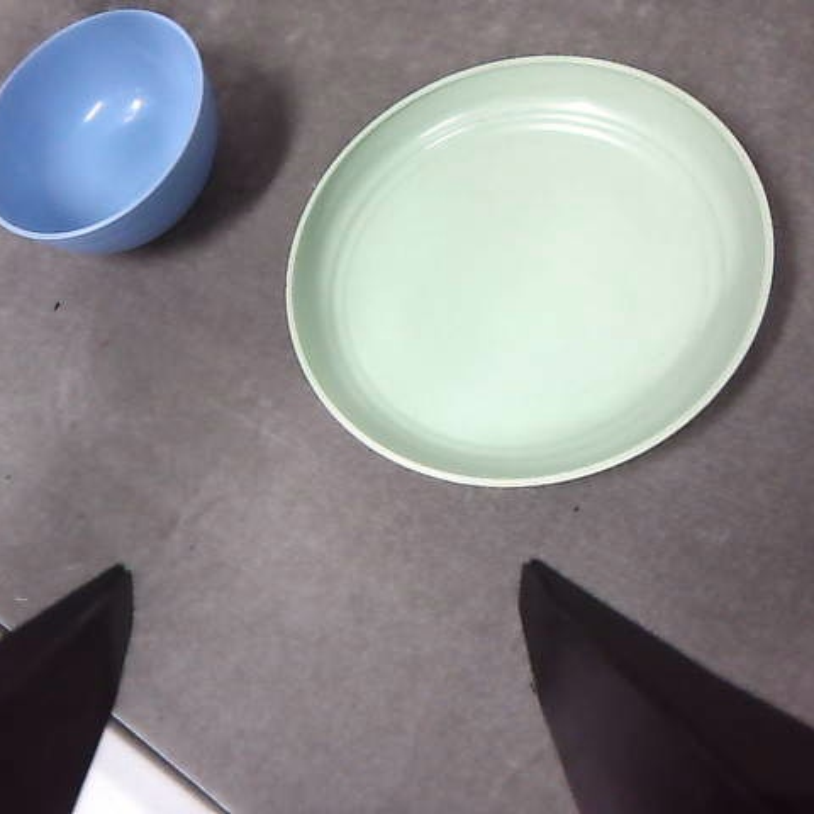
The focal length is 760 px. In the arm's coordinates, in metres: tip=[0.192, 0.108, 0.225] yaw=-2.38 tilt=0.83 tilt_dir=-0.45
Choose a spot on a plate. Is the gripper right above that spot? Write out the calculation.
Plate: at (529, 270)
Going straight down, the gripper lands at: (512, 669)
Error right in the image ≈ 0.024 m
Error up in the image ≈ 0.170 m
Image right, in the arm's axes = (cos(yaw), sin(yaw)) = (cos(-2.38), sin(-2.38)) = (-0.724, -0.690)
Image up, in the arm's axes = (-sin(yaw), cos(yaw)) = (0.690, -0.724)
Move = error right × image right + error up × image up = 0.024 × (-0.724, -0.690) + 0.170 × (0.690, -0.724) = (0.100, -0.140) m
Target = tip + move = (0.192, 0.108) + (0.100, -0.140) = (0.292, -0.032) m
Length of the move = √(0.100² + (-0.140)²) = 0.172 m
Lined up (within 0.02 m)? 0.172 ≥ 0.02, so no
